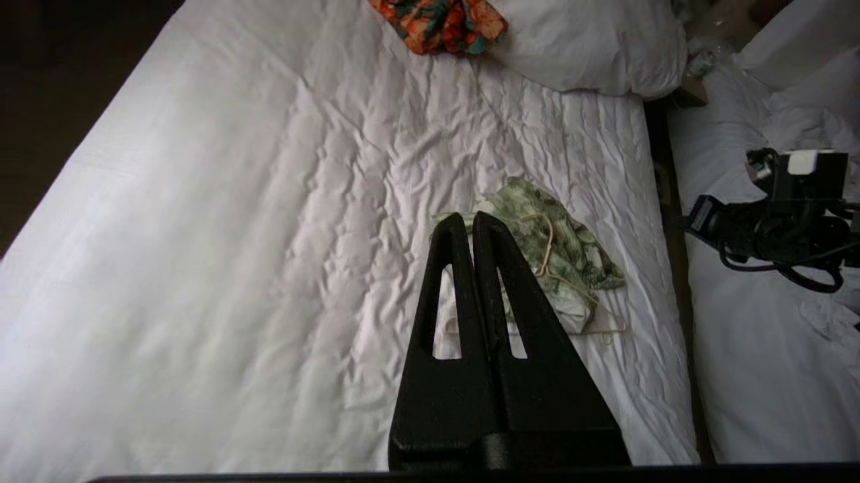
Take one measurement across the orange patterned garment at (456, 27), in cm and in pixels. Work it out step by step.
True size ≈ 26.0 cm
Edges: (394, 27), (507, 27)
Apparent size = 507 - 394 = 113 px
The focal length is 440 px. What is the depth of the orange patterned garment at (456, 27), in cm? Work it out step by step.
Distance from the camera = focal length × true size / apparent size = 440 × 26.0 / 113 = 101.2 cm
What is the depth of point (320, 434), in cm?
55.4
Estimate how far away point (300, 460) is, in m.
0.53
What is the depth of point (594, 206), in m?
1.00
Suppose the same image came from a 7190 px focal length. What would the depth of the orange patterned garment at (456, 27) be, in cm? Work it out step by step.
Distance from the camera = focal length × true size / apparent size = 7190 × 26.0 / 113 = 1654.3 cm
